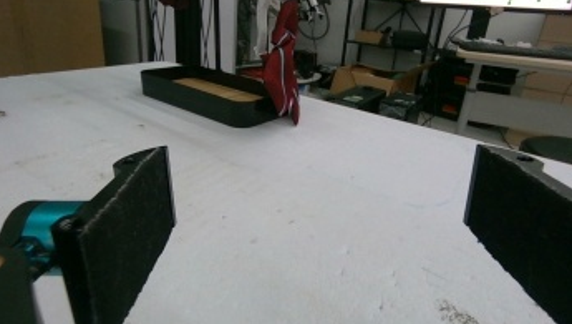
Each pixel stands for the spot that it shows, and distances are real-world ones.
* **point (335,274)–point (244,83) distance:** 354 mm
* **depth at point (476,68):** 1614 mm
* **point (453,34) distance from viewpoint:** 2804 mm
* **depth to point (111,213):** 68 mm
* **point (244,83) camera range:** 496 mm
